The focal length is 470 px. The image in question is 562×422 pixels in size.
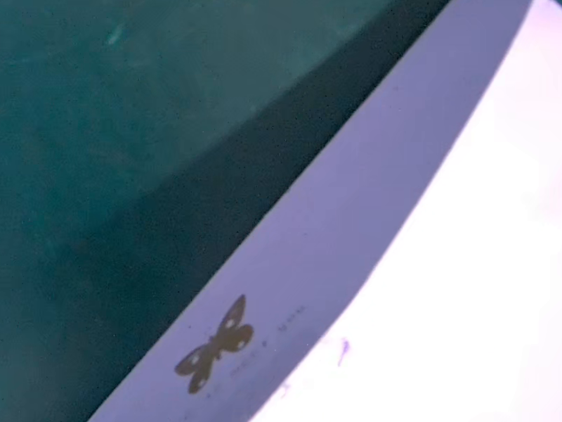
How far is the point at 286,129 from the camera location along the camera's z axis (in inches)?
5.30

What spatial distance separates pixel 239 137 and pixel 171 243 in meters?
0.03

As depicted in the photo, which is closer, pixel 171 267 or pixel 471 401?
pixel 171 267

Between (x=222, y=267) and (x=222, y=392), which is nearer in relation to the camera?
(x=222, y=392)

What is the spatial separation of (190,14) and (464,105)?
6.6cm

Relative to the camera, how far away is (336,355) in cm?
14.9

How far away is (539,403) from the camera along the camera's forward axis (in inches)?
6.45

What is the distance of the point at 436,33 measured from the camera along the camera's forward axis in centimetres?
13.4

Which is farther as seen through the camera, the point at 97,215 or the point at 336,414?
the point at 336,414

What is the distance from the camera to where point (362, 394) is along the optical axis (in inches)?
6.01

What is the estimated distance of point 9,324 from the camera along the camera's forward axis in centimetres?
12.7

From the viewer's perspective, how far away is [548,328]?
0.16 meters

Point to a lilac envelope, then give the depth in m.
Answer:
(519, 271), 0.154 m

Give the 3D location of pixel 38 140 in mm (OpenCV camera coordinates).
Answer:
(-67, -19, 119)

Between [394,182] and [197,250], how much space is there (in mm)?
54

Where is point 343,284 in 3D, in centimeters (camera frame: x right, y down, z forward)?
(1.1, 1.3, 10.0)

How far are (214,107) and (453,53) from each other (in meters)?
0.06

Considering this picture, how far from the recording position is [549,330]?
16.0 cm
